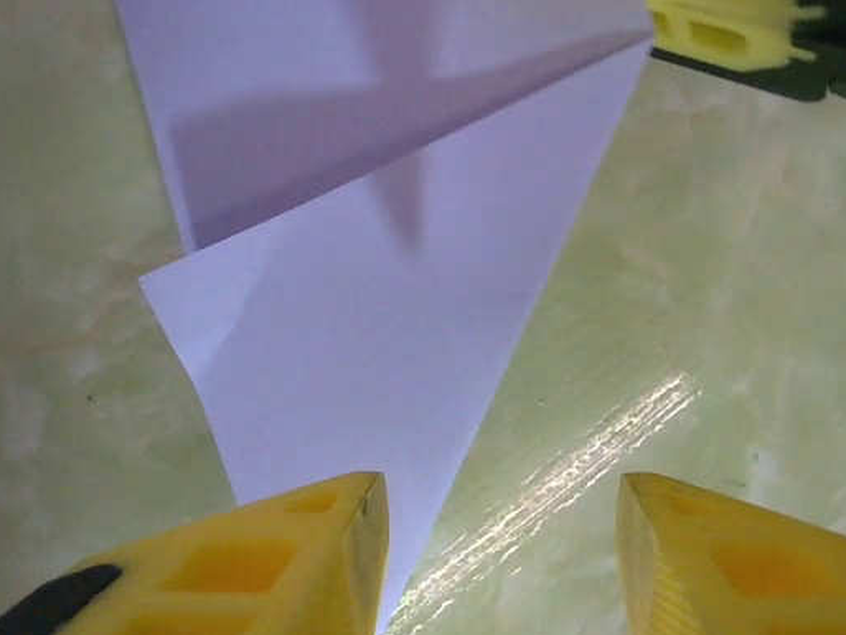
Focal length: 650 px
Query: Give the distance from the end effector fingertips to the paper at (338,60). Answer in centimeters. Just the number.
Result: 8.8
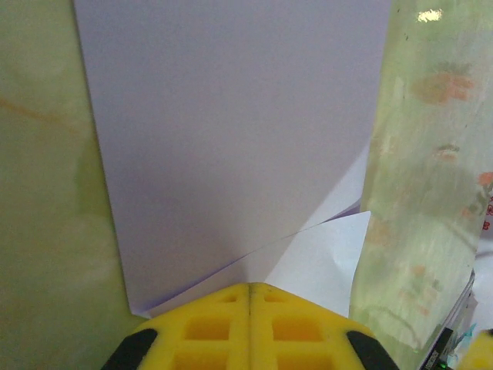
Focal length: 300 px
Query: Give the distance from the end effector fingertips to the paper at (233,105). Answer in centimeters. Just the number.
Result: 5.3
